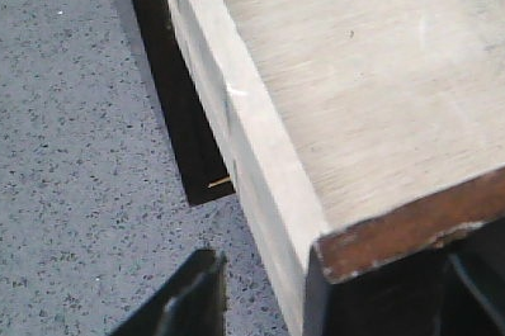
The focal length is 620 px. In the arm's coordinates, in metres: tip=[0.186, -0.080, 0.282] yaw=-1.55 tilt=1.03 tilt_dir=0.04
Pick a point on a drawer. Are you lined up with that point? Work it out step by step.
Drawer: at (437, 33)
Where the gripper would land if lowered straight down: (332, 294)
Error right in the image ≈ 0.041 m
Error up in the image ≈ 0.135 m
Image right, in the arm's axes = (cos(yaw), sin(yaw)) = (cos(-1.55), sin(-1.55)) = (0.021, -1.000)
Image up, in the arm's axes = (-sin(yaw), cos(yaw)) = (1.000, 0.021)
Move = error right * image right + error up * image up = 0.041 * (0.021, -1.000) + 0.135 * (1.000, 0.021) = (0.136, -0.038) m
Goal = tip + move = (0.186, -0.080) + (0.136, -0.038) = (0.322, -0.118) m
Length of the move = sqrt(0.136^2 + (-0.038)^2) = 0.141 m
Lined up (within 0.02 m)? 0.141 >= 0.02, so no
